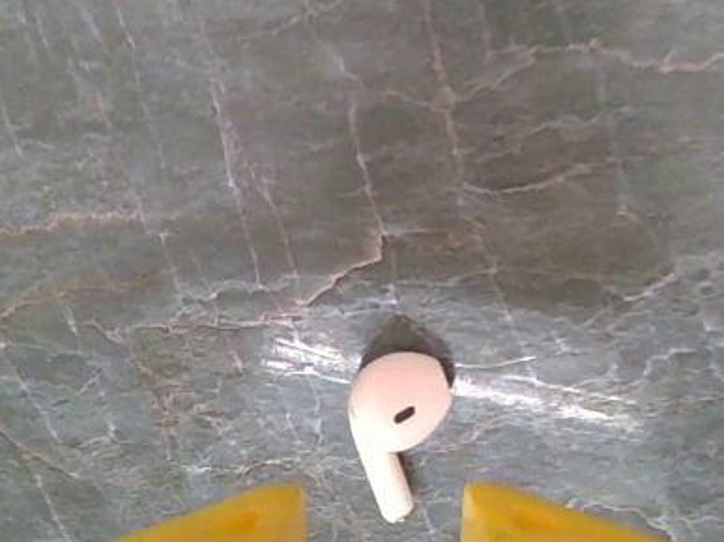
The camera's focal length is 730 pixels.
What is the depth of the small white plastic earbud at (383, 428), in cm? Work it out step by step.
Physical size ≈ 1.2 cm
Endpoints: (348, 416), (420, 442)
Size in the image = √((420 − 348)² + (442 − 416)²) = 77 px
Distance = focal length × physical size ÷ size in the image = 730 × 1.2 ÷ 77 = 11.4 cm
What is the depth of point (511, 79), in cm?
10.5
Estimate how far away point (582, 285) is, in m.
0.114
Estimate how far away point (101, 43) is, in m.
0.113
